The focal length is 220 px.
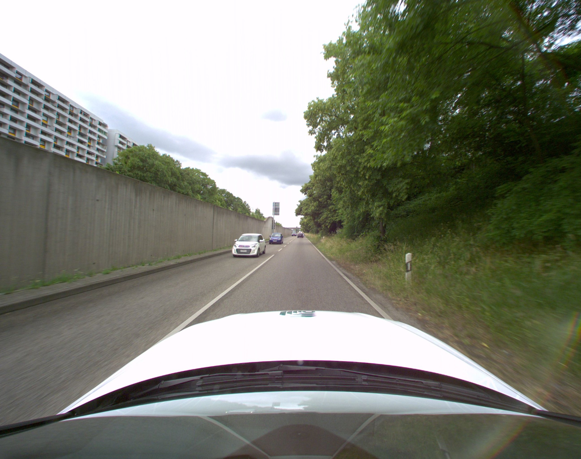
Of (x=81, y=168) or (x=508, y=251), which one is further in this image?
(x=81, y=168)

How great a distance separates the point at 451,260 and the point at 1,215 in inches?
417

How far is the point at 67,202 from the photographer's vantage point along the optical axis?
5.91m

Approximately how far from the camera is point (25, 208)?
5.03 meters

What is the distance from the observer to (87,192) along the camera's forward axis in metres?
6.50

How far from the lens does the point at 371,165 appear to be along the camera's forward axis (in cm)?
536

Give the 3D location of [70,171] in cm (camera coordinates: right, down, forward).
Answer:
(-618, -155, 601)

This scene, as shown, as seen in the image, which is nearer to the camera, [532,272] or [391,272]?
[532,272]

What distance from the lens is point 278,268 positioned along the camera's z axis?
30.5 feet

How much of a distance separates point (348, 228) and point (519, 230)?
12.8 metres

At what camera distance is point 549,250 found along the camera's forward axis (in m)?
3.83

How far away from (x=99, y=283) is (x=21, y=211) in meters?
2.29

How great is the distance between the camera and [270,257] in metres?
13.7

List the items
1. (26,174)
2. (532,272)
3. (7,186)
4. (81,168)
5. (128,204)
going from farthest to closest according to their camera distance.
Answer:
(128,204) > (81,168) > (26,174) > (7,186) > (532,272)

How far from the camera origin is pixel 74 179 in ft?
20.0

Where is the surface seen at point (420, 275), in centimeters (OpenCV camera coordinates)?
(319, 119, 552)

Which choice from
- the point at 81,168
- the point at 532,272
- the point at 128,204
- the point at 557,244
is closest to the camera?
the point at 532,272

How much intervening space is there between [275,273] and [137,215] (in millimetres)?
5848

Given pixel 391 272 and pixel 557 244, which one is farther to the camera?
pixel 391 272

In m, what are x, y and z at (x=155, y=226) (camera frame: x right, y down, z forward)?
(-6.11, -0.08, 9.56)

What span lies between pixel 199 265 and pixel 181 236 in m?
2.66

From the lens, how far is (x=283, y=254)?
16.0 m

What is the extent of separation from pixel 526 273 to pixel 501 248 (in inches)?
114
